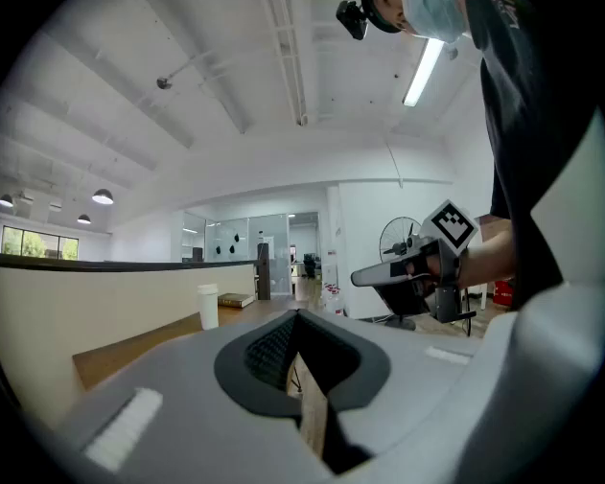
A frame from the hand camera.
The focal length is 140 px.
How far is pixel [182, 257] from where the picture was taken?
Approx. 10.2 ft

the depth at pixel [286, 195]?
Approx. 13.8 ft

what is distance of pixel [199, 221] to the camera
Approx. 12.6 ft

